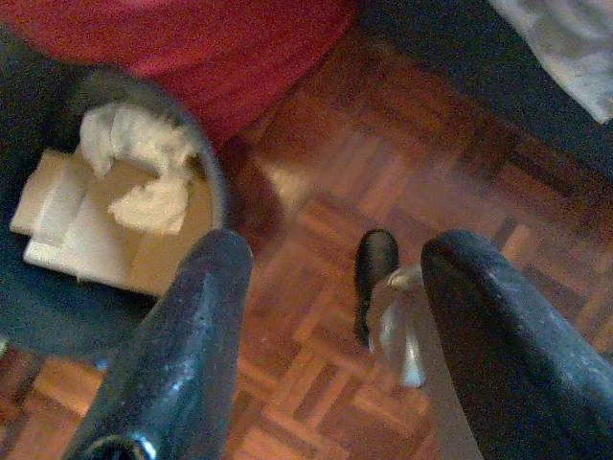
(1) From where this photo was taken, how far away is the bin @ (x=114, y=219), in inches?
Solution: 19.6
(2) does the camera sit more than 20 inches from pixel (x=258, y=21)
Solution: no
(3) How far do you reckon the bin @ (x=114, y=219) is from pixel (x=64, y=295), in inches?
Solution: 4.3
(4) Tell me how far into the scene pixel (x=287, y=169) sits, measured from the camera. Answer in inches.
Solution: 25.1
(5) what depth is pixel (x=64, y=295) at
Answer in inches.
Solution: 18.4
